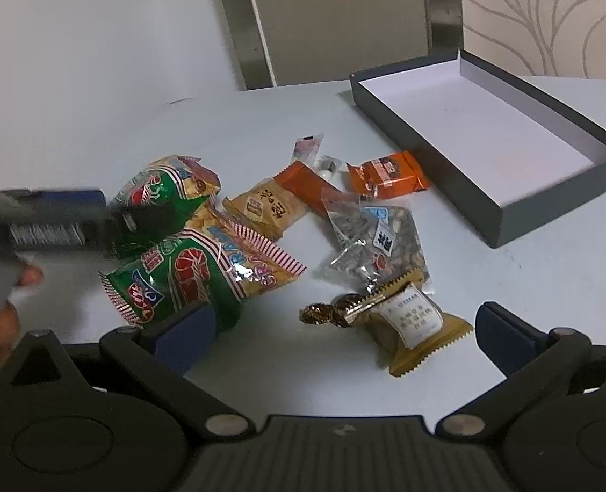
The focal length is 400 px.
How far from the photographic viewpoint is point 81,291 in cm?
36.2

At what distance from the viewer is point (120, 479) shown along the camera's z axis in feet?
0.15

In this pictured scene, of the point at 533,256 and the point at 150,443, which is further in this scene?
the point at 533,256

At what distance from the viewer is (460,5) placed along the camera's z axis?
0.48 m

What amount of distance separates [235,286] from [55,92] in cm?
49.7

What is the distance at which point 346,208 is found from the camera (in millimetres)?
305

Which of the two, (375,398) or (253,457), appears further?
(375,398)

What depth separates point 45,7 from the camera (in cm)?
44.4

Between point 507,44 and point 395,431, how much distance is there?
2.312ft

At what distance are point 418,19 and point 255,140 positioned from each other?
32.1cm

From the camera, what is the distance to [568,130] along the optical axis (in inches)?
13.54

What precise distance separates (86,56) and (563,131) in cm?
71.0

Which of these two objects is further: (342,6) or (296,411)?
(342,6)

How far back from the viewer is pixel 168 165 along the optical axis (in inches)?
13.79

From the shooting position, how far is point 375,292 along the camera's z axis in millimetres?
261

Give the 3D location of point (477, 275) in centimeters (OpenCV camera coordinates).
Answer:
(12.9, 2.3, 27.8)

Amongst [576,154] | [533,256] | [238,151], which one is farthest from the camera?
[238,151]

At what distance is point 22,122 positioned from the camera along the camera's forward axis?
464 mm

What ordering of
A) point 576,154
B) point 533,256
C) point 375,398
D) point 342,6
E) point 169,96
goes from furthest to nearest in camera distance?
point 169,96 > point 342,6 > point 576,154 > point 533,256 > point 375,398

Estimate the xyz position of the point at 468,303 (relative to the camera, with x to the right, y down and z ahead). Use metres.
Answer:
(0.115, 0.042, 0.264)

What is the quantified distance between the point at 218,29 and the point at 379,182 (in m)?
0.54

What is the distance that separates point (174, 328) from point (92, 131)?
633mm

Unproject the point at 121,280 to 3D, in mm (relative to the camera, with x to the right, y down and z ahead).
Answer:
(-126, 26, 258)
